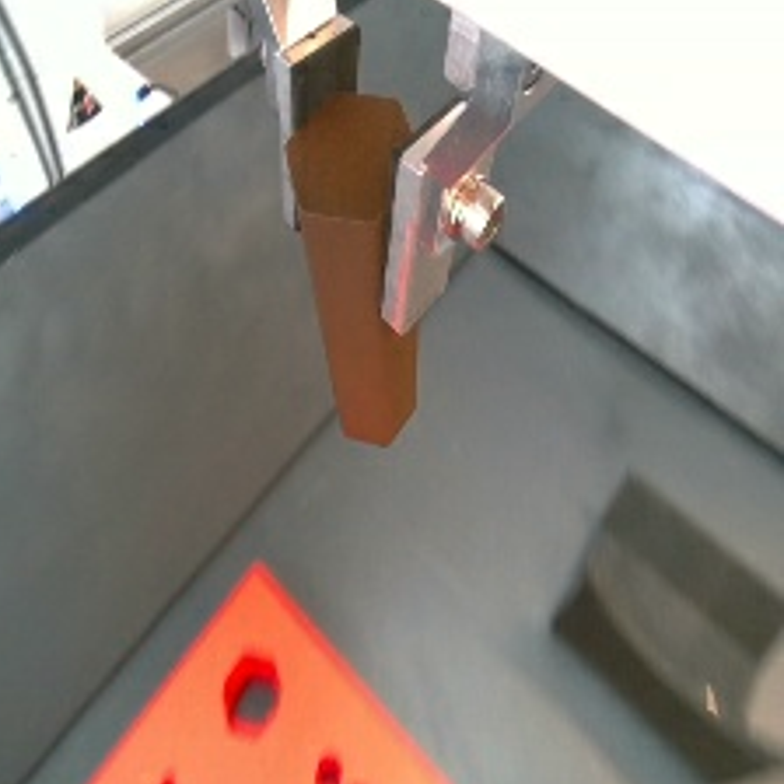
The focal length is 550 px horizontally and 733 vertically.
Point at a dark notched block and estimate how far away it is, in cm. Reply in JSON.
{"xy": [666, 614], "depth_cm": 39.1}
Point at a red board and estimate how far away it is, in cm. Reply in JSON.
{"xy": [316, 733], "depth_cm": 31.7}
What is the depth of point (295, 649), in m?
0.339
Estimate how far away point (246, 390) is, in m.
0.429
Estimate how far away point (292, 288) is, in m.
0.450
